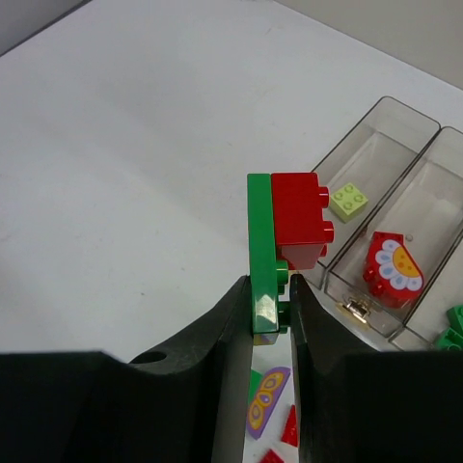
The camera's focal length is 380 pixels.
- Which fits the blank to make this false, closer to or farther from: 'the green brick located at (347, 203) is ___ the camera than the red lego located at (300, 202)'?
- closer to
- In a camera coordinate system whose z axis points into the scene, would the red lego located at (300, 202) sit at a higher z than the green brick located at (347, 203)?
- no
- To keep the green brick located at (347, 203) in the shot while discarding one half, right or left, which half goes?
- left
